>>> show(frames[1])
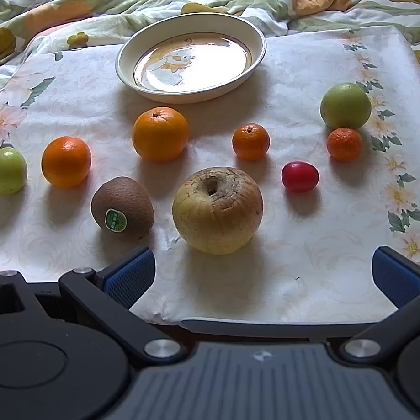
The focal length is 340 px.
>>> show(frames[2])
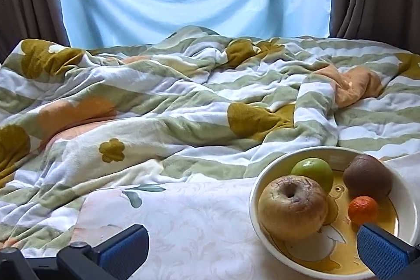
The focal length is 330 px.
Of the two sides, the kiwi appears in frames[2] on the right.
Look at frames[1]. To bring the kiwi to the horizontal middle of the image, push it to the right.
